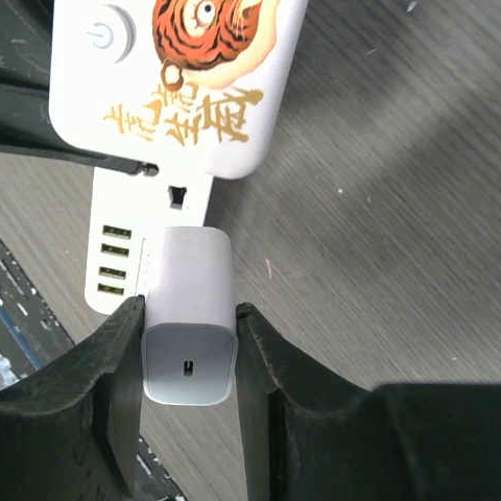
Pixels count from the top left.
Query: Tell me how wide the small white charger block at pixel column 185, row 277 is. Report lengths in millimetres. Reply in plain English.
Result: The small white charger block at pixel column 185, row 277 is approximately 26 mm in width.
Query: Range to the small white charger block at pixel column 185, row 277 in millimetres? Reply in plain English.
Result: The small white charger block at pixel column 185, row 277 sits 138 mm from the camera.
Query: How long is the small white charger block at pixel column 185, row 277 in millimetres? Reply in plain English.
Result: Judging from the image, the small white charger block at pixel column 185, row 277 is about 58 mm long.
